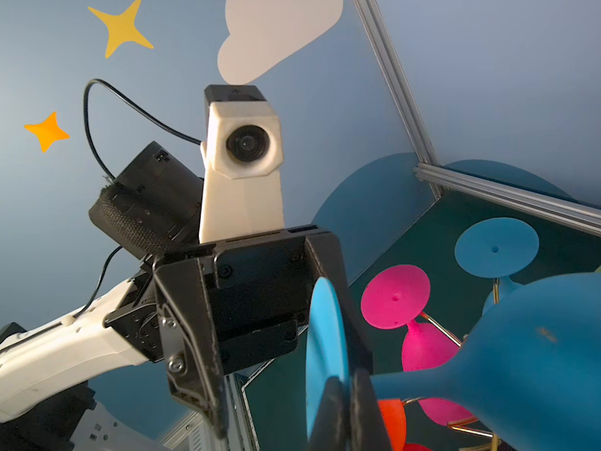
Q: Tell me how far into the scene the surface at (x=67, y=401) sits, measured from the camera. Measure in meters. A rough figure will do.
A: 0.40 m
Q: distance the surface at (x=250, y=275) and the surface at (x=67, y=401)
Measure in meters. A rough figure will do.
A: 0.33 m
Q: What is the distance between the camera and the surface at (x=302, y=129), in meters? A rough figure will do.
A: 0.76 m
Q: Can you tell how far the surface at (x=96, y=246) is from the camera, in meters? A rough figure will do.
A: 0.70 m
